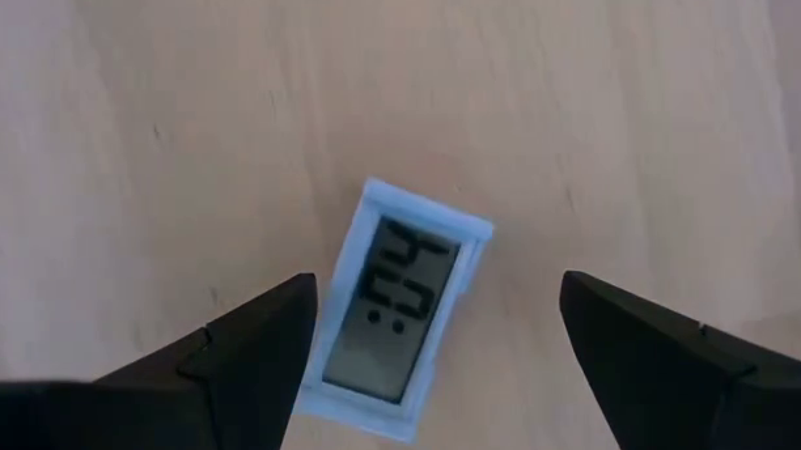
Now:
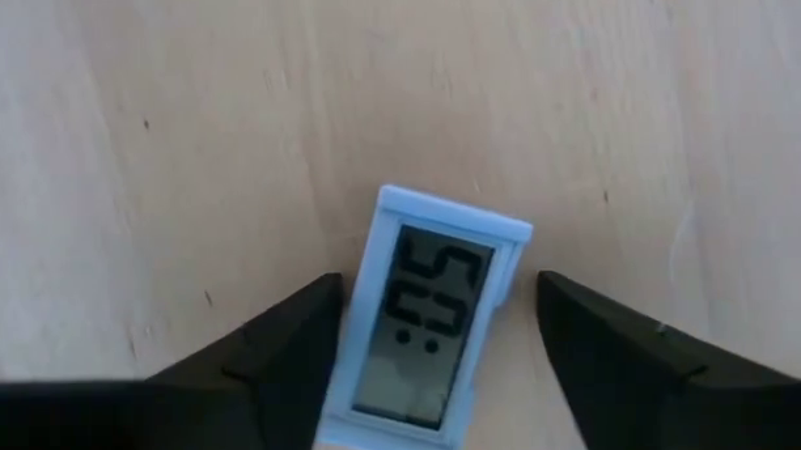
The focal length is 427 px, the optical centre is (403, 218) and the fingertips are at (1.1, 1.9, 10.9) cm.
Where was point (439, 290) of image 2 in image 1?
[409, 277]
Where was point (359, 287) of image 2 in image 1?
[339, 268]
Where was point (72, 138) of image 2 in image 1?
[84, 148]
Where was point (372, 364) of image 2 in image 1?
[344, 340]
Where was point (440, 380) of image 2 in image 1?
[404, 358]
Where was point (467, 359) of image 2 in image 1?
[430, 340]
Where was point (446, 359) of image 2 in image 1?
[411, 339]
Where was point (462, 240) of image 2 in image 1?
[433, 233]
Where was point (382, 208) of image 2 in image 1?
[366, 199]
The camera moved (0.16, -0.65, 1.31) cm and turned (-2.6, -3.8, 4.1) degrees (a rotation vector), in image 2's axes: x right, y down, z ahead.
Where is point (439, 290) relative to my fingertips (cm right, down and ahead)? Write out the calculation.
Match in image 1: (409, 277)
Lens distortion: small
With the camera's turn undone = (409, 277) rotated by (2.6, 3.8, -4.1) degrees = (441, 256)
Shift in y = 256 - 290 = -34 px
Pixels from centre = 256 - 218 = 38 px
Depth = (focal length × move down - pixels from centre × move ahead) / shift = (427 × (-0.65) - 38 × 1.31) / (-34) = (-277.55 - 49.78) / (-34) = -327.33 / (-34) = 9.6 cm
Right of the camera = (x - centre x) × depth / focal length = (439 - 403) × 9.6 / 427 = 0.8 cm
Down from the camera = (y - centre y) × depth / focal length = (290 - 218) × 9.6 / 427 = 1.6 cm
From the fingertips = (right, down, depth) - fingertips = (0.8, 1.6, 9.6) - (1.1, 1.9, 10.9) = (-0.3, -0.3, -1.3) cm
Between the fingers? yes
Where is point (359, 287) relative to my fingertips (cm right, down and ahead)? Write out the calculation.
Match in image 1: (339, 268)
Lens distortion: small
With the camera's turn undone = (339, 268) rotated by (2.6, 3.8, -4.1) degrees = (371, 252)
Shift in y = 252 - 287 = -35 px
Pixels from centre = 252 - 218 = 34 px
Depth = (focal length × move down - pixels from centre × move ahead) / shift = (427 × (-0.65) - 34 × 1.31) / (-35) = (-277.55 - 44.54) / (-35) = -322.09 / (-35) = 9.2 cm
Right of the camera = (x - centre x) × depth / focal length = (359 - 403) × 9.2 / 427 = -0.9 cm
Down from the camera = (y - centre y) × depth / focal length = (287 - 218) × 9.2 / 427 = 1.5 cm
From the fingertips = (right, down, depth) - fingertips = (-0.9, 1.5, 9.2) - (1.1, 1.9, 10.9) = (-2.0, -0.4, -1.7) cm
Between the fingers? maybe
